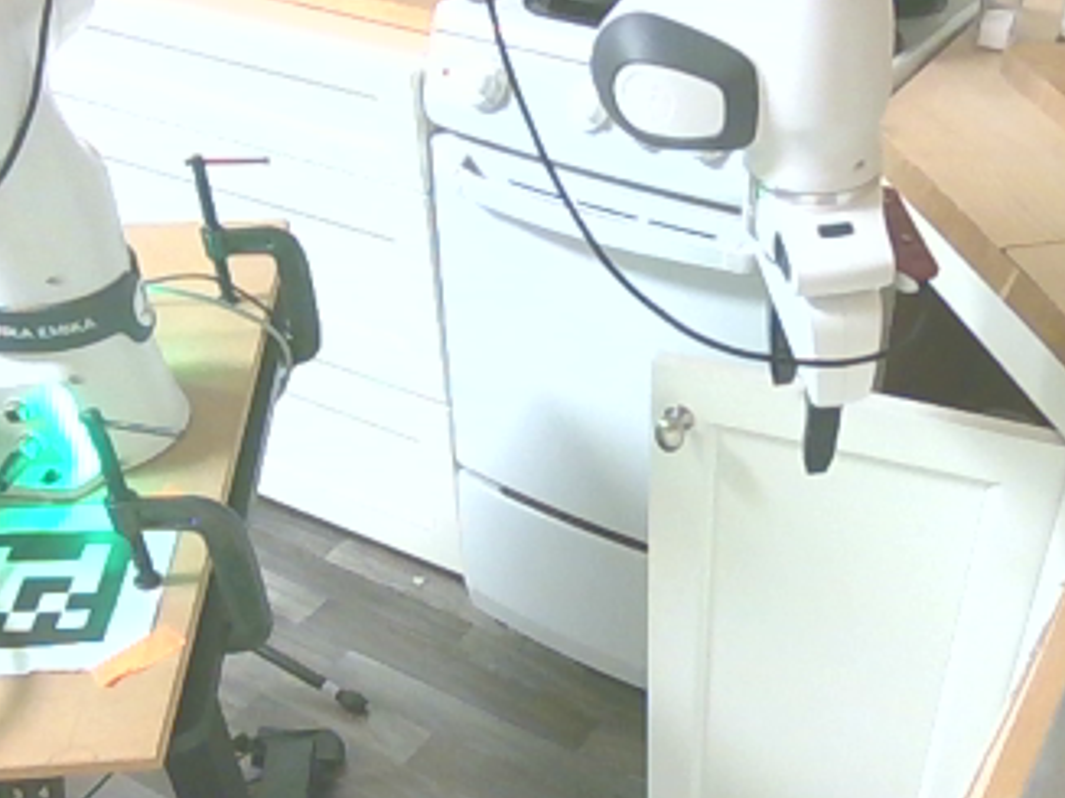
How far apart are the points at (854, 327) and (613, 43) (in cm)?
21.7
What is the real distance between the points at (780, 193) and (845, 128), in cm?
5.8
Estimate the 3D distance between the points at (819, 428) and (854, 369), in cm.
9.8
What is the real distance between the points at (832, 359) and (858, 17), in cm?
19.8
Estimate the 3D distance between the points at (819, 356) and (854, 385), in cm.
3.4
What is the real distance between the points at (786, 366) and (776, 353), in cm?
1.6
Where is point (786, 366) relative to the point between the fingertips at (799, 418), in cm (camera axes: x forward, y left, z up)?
1.6, 0.9, 4.0
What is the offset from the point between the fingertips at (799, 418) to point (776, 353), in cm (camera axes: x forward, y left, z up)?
0.5, 1.7, 4.9
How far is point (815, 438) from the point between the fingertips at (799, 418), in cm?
5.9
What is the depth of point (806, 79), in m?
0.720
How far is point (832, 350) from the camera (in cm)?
78.0
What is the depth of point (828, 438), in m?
0.894
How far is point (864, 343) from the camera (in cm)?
78.2
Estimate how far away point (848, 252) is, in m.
0.761
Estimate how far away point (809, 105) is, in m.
0.730
